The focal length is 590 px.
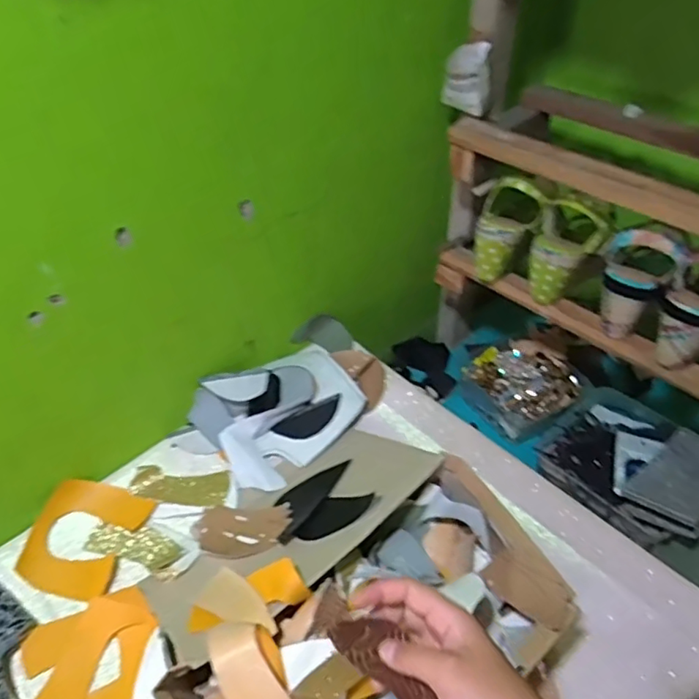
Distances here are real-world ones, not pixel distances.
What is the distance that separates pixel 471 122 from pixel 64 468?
0.670 m

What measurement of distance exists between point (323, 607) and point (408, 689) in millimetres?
131

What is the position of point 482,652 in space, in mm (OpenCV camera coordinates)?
(83, 189, 372)

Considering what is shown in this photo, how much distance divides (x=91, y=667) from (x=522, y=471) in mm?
519

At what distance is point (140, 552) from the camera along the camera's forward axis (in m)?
0.666

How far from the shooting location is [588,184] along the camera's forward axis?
0.682m

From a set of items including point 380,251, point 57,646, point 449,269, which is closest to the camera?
point 57,646

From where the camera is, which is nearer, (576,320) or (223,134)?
(223,134)

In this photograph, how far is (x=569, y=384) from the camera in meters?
0.928

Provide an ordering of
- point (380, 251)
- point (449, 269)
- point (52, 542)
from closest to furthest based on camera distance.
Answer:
point (52, 542)
point (449, 269)
point (380, 251)

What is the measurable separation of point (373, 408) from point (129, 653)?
1.344 feet

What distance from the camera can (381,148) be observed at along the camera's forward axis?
880mm

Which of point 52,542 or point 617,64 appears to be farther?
point 617,64

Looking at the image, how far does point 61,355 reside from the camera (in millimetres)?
601

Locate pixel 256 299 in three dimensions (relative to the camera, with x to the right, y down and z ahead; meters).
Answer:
(-0.124, -0.066, 0.774)

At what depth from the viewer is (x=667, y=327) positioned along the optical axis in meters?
0.676

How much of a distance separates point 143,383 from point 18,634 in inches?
11.23

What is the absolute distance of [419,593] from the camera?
0.398 meters

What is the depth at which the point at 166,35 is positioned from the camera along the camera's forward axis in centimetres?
52.2

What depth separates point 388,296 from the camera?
3.558 ft

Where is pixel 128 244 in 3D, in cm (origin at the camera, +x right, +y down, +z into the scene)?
(-22.8, -10.8, 59.3)

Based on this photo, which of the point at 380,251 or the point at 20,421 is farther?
the point at 380,251

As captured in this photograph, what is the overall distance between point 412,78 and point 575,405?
54.2 centimetres
